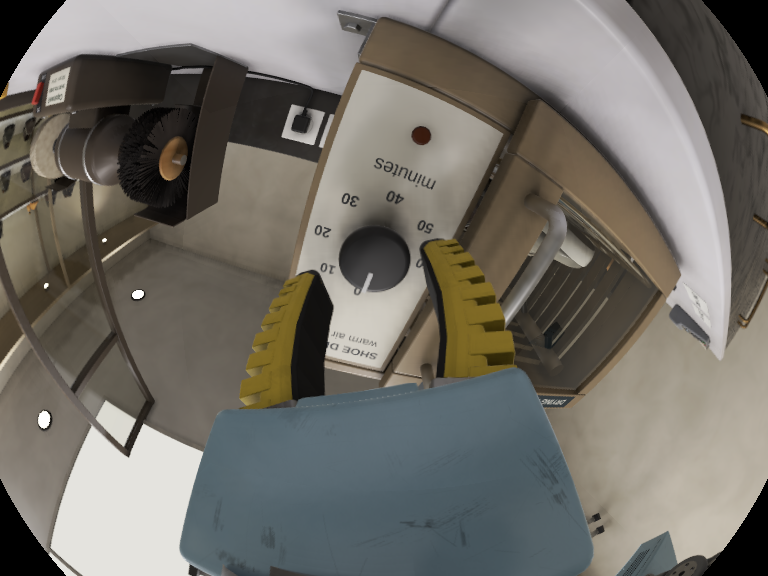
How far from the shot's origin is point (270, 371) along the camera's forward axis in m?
0.079

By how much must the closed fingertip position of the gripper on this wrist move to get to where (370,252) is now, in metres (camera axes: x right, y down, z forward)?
(-0.002, -0.016, 0.001)

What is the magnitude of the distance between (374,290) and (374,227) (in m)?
0.039

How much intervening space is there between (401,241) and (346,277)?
0.126ft

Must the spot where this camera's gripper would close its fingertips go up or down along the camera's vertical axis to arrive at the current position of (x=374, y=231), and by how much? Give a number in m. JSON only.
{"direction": "up", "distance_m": 0.027}

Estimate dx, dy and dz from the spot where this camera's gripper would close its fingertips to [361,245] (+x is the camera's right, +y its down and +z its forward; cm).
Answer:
(-0.7, -2.0, -0.1)

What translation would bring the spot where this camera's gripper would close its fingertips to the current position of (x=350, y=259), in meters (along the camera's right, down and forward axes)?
(-0.013, -0.013, 0.003)

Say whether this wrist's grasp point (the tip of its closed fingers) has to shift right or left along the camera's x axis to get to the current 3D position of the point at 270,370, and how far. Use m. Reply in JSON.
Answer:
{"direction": "left", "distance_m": 0.033}

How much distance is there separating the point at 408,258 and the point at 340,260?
3.9 centimetres

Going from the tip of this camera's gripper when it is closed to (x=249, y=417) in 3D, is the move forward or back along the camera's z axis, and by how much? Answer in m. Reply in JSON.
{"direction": "back", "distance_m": 0.089}

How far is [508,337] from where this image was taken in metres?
0.066

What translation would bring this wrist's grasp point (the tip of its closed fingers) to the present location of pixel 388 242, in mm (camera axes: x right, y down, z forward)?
(8, -21, -1)

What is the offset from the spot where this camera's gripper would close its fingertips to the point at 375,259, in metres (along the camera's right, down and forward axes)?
(0.001, -0.013, 0.004)

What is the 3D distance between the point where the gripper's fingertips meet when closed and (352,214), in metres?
0.045

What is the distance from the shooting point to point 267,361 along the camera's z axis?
0.083 meters

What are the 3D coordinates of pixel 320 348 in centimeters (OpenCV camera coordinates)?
(-3.0, 2.8, 11.6)

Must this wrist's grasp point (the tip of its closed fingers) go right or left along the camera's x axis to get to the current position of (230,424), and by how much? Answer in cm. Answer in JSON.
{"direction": "left", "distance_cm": 3.3}

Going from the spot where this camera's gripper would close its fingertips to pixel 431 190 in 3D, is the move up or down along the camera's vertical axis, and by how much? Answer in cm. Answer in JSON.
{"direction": "up", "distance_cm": 5.5}

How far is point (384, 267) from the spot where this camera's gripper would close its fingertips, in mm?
12

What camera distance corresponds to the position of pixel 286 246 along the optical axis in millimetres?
2705
